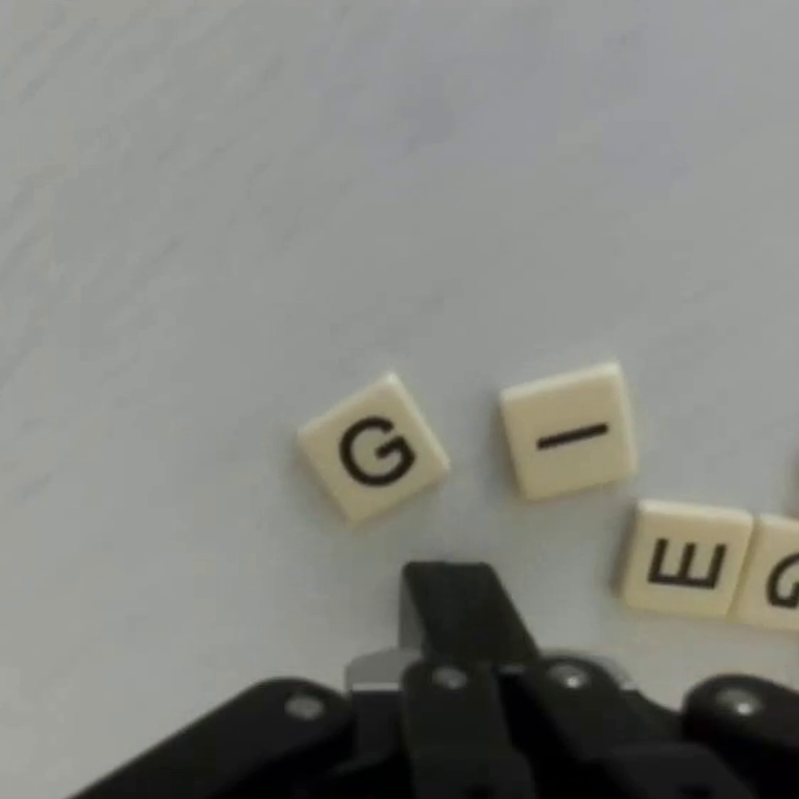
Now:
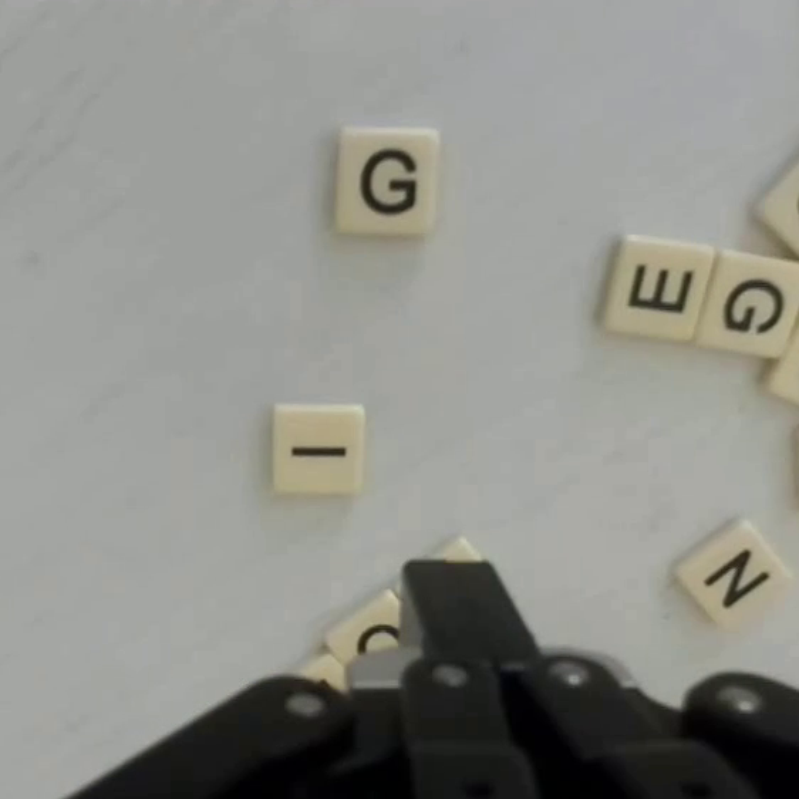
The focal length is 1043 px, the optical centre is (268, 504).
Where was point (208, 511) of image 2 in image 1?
hidden
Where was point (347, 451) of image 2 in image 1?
hidden
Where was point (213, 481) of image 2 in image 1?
hidden
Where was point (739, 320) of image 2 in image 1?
[786, 596]
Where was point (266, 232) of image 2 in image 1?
[218, 506]
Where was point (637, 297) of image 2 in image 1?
[659, 573]
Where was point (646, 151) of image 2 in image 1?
[667, 410]
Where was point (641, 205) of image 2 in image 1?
[667, 470]
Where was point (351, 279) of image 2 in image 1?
[319, 553]
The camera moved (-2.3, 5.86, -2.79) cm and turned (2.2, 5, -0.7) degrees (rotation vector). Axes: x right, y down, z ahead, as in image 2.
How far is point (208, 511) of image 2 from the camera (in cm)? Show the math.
Match in image 1: hidden, so can't triangulate
Estimated depth ≈ 21.8 cm
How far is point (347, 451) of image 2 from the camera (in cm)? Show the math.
Match in image 1: hidden, so can't triangulate
Estimated depth ≈ 21.3 cm
